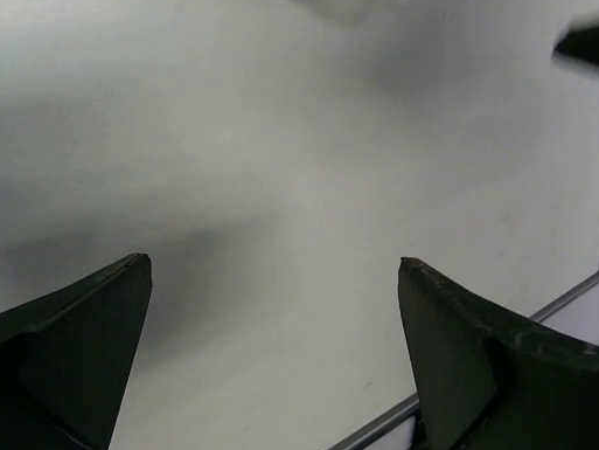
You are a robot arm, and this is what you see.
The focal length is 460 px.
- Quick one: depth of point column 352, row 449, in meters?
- 0.380 m or so.
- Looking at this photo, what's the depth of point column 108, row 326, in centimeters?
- 11.6 cm.
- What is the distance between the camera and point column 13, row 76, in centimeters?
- Point column 13, row 76 sits about 16.6 cm away.
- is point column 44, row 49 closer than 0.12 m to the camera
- no
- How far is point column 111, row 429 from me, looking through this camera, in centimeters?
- Close to 12.1 cm.
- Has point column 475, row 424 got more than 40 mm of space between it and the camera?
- yes
